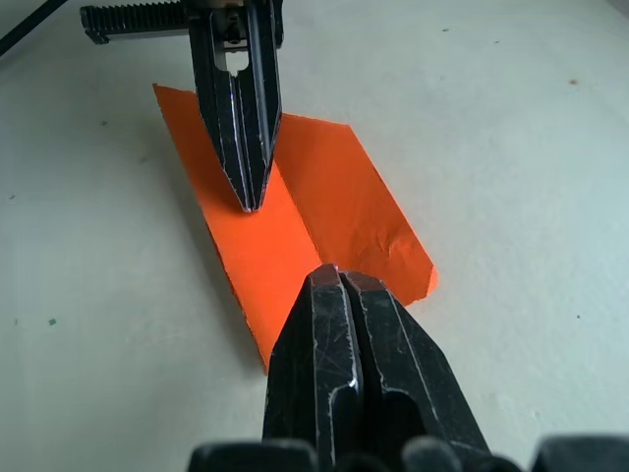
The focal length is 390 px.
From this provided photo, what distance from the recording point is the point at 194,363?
14.4 cm

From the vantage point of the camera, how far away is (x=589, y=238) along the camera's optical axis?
0.159 metres

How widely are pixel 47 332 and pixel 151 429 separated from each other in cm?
5.8

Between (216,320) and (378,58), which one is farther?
(378,58)

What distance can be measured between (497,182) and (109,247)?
0.175 metres

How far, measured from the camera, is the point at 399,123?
0.195 metres

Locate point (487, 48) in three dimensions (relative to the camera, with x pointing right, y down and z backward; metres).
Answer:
(0.097, -0.103, -0.213)

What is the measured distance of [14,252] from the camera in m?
0.164

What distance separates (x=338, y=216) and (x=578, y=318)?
0.325 feet

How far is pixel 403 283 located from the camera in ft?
0.472

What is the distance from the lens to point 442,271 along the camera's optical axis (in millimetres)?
159

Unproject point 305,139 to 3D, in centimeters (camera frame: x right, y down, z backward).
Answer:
(-0.4, -4.2, -17.2)

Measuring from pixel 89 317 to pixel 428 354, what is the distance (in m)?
0.139

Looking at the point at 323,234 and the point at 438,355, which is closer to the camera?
the point at 438,355

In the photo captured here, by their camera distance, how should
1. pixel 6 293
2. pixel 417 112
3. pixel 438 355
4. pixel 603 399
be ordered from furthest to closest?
1. pixel 417 112
2. pixel 6 293
3. pixel 603 399
4. pixel 438 355

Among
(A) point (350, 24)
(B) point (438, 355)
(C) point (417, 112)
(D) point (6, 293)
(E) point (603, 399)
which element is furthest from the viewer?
(A) point (350, 24)

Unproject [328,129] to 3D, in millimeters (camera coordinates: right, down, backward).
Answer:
(6, -46, -172)

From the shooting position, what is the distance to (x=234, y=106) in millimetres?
145

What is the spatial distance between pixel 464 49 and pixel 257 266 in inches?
6.66

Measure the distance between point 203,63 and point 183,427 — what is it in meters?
0.131

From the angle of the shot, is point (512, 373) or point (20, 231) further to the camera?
point (20, 231)

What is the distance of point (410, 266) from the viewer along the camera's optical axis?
0.144 metres

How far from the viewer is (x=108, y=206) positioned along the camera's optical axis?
0.176m
